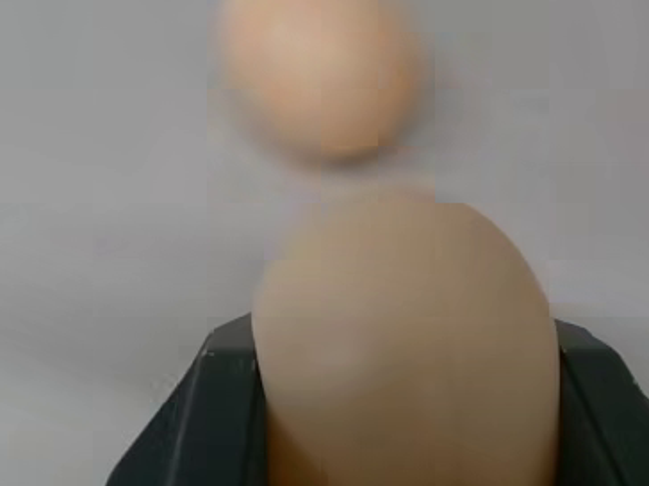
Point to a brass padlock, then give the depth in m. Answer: not in frame
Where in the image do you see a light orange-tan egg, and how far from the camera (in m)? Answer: (x=405, y=397), 0.07 m
